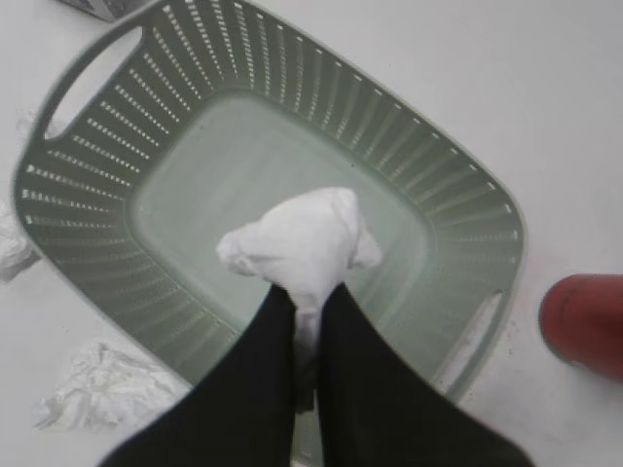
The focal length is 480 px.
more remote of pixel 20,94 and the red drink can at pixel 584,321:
pixel 20,94
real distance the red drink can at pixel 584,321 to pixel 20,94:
363 mm
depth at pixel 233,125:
306 mm
